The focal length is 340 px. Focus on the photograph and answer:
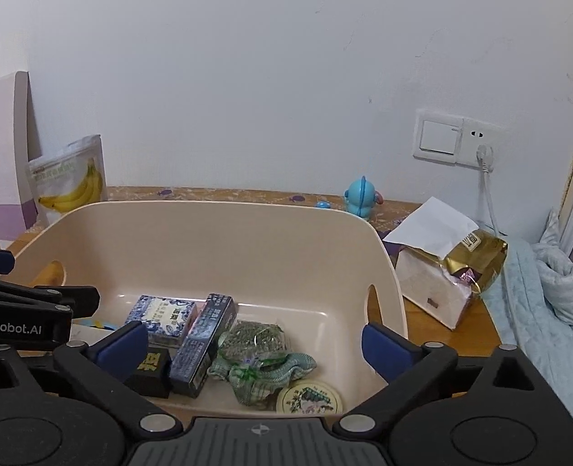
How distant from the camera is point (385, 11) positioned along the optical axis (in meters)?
0.45

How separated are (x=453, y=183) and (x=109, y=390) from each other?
0.66 metres

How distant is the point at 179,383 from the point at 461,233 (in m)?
0.35

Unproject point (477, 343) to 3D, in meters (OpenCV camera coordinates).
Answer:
(0.213, 0.118, 0.318)

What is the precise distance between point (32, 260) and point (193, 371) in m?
0.18

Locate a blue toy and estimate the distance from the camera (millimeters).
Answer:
(362, 197), 513 millimeters

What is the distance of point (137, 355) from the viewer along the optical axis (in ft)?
0.37

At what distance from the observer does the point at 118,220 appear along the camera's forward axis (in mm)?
318

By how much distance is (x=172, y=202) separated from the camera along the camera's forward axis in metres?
0.31

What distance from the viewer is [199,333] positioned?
292 mm

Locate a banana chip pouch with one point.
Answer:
[67,181]

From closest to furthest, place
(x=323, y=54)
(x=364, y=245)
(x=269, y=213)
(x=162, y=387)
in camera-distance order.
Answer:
(x=162, y=387) < (x=364, y=245) < (x=269, y=213) < (x=323, y=54)

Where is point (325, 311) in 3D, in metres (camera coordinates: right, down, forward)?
(0.040, 0.080, 0.339)

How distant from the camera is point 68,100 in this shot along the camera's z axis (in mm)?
559

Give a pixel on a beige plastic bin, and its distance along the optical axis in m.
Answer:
[217,223], 0.316 m

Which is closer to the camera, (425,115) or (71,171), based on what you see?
(71,171)

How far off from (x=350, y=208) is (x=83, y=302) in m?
0.44

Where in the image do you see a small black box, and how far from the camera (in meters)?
[152,370], 0.241 meters

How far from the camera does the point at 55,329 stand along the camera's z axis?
0.386 ft

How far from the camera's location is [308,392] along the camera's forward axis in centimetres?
24.1

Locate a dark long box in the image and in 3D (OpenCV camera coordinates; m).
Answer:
[203, 344], at (-0.072, 0.098, 0.280)

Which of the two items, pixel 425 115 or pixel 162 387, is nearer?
pixel 162 387

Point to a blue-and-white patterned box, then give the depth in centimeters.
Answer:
(163, 317), 30.5 centimeters
